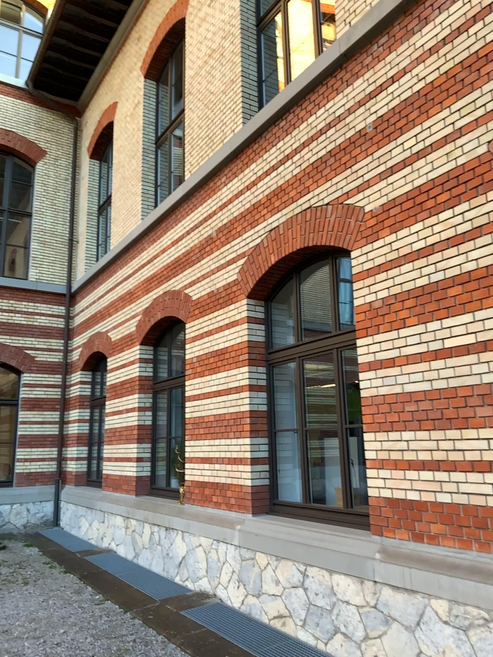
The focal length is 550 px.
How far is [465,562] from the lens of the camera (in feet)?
11.5

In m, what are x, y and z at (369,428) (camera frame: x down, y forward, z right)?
(0.86, 4.36, 0.99)

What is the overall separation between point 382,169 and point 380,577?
3190mm

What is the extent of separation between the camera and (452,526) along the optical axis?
3674 millimetres

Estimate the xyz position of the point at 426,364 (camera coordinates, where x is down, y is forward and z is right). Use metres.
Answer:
(0.31, 3.96, 1.31)

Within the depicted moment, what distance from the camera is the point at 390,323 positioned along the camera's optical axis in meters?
4.31

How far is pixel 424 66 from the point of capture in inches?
169

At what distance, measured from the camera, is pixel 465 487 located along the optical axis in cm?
361

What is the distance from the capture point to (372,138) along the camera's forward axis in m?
4.66

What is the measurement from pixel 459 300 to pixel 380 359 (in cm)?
83

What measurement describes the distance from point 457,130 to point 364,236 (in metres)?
1.08

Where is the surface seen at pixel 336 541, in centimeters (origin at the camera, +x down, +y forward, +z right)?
(181, 448, 75)

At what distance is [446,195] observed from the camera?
156 inches

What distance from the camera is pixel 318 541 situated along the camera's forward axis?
4613mm

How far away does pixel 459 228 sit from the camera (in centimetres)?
385
